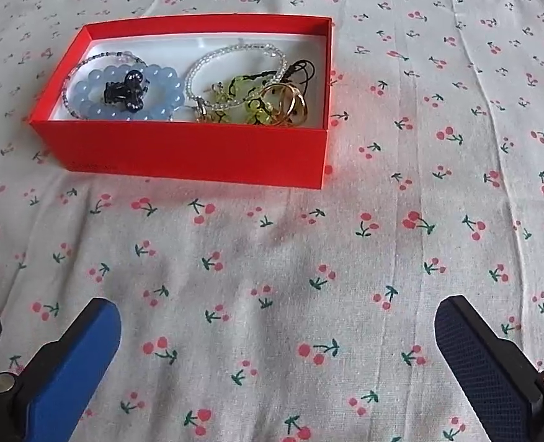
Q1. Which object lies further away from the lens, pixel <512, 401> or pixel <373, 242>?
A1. Pixel <373, 242>.

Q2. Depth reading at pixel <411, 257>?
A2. About 193 mm.

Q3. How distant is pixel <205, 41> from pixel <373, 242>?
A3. About 166 mm.

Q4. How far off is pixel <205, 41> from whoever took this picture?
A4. About 230 mm.

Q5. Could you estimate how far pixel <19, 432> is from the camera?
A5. About 54 mm.

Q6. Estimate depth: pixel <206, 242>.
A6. About 207 mm.

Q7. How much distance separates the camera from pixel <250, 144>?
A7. About 191 mm.

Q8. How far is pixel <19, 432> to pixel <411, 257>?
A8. About 187 mm.

